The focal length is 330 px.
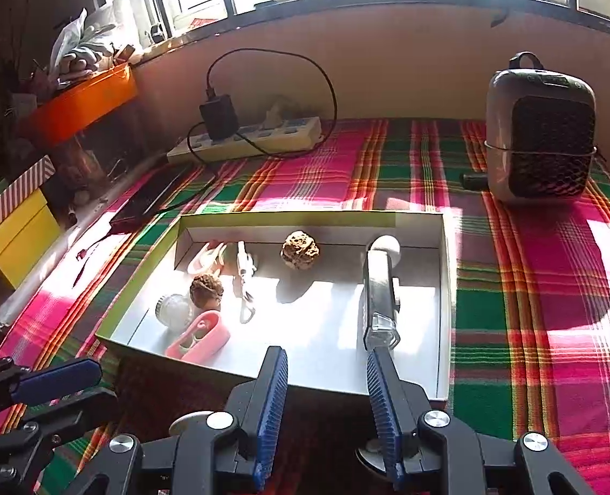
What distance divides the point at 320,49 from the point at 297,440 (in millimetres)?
522

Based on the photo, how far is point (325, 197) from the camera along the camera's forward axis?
349 millimetres

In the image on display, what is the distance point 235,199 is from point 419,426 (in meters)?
0.347

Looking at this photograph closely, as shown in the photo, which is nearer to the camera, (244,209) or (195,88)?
(244,209)

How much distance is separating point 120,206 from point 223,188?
0.195 meters

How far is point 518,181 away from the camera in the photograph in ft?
0.836

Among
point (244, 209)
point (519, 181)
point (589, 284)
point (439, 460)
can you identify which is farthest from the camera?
point (244, 209)

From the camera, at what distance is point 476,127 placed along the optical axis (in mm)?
439

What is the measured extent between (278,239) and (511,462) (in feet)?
0.842

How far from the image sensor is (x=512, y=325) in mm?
187

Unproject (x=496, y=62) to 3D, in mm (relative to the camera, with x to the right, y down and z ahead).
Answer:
(283, -290, 386)

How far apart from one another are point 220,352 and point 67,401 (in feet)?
0.398

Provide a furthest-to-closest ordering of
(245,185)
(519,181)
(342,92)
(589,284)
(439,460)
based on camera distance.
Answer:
(342,92), (245,185), (519,181), (589,284), (439,460)

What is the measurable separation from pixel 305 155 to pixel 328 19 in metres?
0.233

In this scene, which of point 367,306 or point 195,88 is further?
point 195,88

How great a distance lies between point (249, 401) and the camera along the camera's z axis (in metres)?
0.087

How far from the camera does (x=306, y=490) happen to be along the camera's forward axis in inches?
5.55

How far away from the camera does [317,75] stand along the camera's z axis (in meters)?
0.496

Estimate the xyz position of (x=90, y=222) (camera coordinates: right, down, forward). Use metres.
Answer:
(-0.360, -0.048, 0.474)

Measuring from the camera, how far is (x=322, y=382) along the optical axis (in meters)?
0.189

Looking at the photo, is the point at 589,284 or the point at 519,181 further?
the point at 519,181

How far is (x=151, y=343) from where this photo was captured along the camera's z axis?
0.240m

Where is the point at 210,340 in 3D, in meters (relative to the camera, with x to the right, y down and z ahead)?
(-0.065, 0.062, 0.213)
